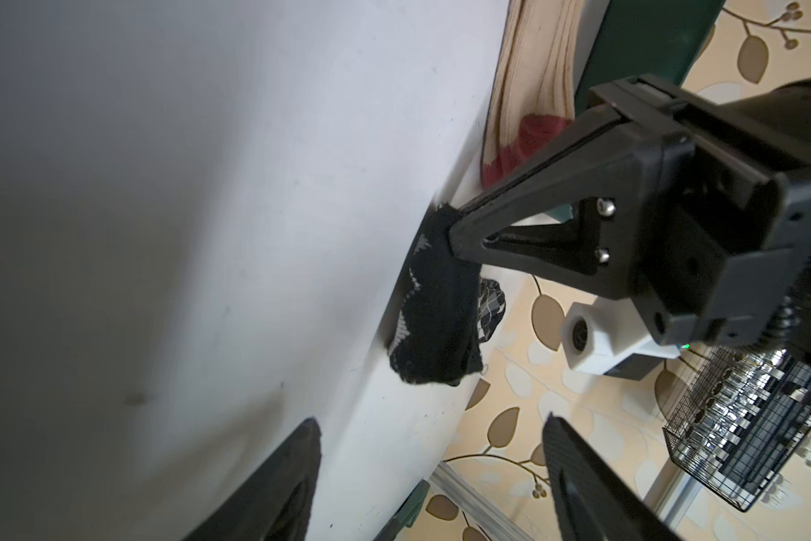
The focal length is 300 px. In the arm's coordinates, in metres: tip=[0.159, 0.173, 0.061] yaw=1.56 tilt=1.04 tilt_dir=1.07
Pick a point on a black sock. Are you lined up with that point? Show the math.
Black sock: pixel (435, 318)
Spot straight below the gripper: (310, 343)
Gap right in the picture ≈ 0.041 m
Gap up in the picture ≈ -0.016 m, ignoring height (the point only appears above the landing spot because of the viewpoint)
Picture right, in the arm's axes = (cos(yaw), sin(yaw)) = (cos(1.56), sin(1.56)) = (0.011, 1.000)
Picture up, in the arm's axes = (-sin(yaw), cos(yaw)) = (-1.000, 0.011)
Move = gap right × picture right + gap up × picture up = 0.041 × (0.011, 1.000) + (-0.016) × (-1.000, 0.011) = (0.016, 0.041) m
Goal = tip + move = (0.159, 0.173) + (0.016, 0.041) = (0.175, 0.214) m
Length of the move = √(0.016² + 0.041²) = 0.044 m
Lined up (within 0.02 m)? 0.044 ≥ 0.02, so no
